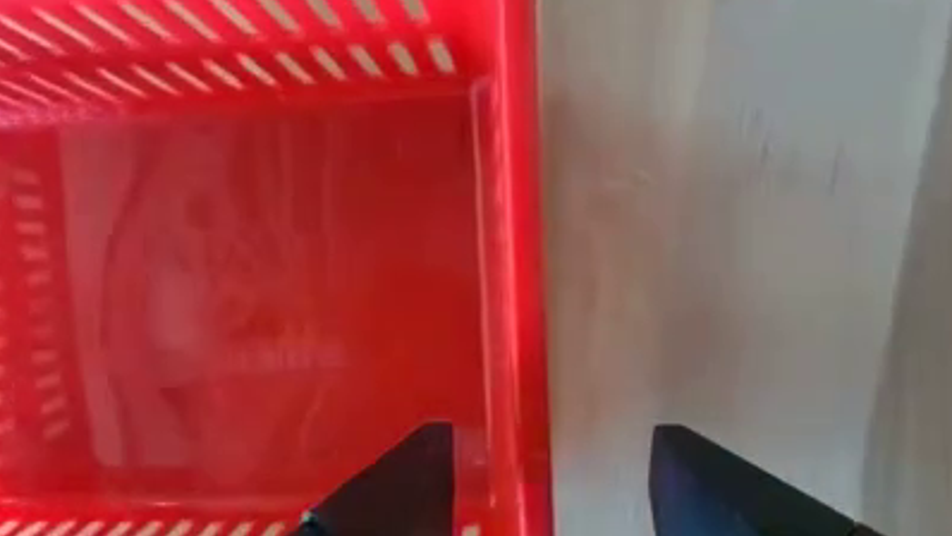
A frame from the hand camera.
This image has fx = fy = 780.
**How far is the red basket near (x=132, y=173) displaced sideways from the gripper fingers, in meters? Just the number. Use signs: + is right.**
-0.088

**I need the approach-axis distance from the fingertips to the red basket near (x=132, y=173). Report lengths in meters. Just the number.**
0.069

